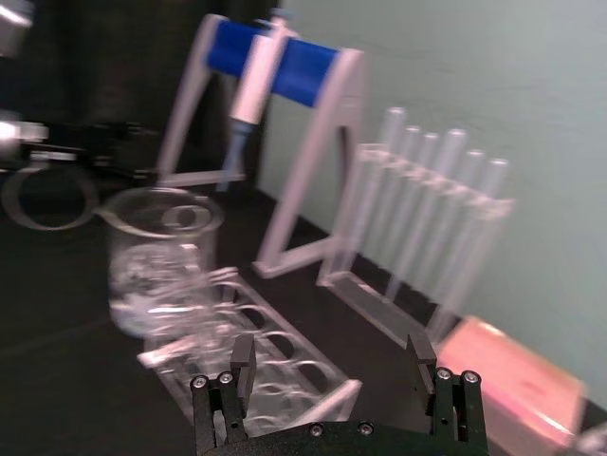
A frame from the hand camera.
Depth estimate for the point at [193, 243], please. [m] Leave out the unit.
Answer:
0.304
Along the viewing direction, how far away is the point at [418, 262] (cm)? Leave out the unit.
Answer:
83.8
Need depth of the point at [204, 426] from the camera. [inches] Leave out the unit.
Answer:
5.2
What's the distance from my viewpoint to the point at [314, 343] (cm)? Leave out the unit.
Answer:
39.6
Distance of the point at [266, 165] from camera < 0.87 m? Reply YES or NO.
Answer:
NO
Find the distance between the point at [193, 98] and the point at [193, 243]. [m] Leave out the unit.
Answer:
0.372
